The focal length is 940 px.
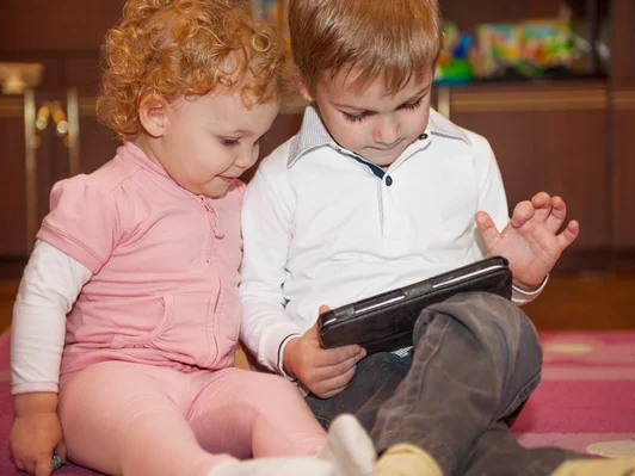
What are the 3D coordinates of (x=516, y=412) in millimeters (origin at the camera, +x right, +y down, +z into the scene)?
(210, 184, 998)

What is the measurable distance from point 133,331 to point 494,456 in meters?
0.45

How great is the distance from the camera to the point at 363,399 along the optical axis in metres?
1.05

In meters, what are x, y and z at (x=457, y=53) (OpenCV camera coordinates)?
(0.49, -0.64, 3.29)

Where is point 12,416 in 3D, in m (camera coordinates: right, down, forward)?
(-0.43, 0.25, 1.33)

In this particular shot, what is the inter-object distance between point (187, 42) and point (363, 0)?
0.21m

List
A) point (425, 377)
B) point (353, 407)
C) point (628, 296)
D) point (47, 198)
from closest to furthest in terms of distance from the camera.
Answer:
point (425, 377)
point (353, 407)
point (628, 296)
point (47, 198)

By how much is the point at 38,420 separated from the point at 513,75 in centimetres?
242

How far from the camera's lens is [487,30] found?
3.33 metres

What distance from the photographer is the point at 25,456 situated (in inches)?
40.4

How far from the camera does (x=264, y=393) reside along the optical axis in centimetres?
101

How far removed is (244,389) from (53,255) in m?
0.26

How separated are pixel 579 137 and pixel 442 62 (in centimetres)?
54

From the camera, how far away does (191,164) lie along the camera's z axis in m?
1.11

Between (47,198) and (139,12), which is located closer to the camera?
(139,12)

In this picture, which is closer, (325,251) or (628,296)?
(325,251)

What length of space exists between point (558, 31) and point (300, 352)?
258cm

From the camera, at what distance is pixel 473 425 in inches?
33.8

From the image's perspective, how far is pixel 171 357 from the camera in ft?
3.52

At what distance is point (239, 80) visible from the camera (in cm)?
110

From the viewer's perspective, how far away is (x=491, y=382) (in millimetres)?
883

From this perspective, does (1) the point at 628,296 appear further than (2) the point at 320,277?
Yes

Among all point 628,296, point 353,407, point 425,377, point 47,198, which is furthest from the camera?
point 47,198
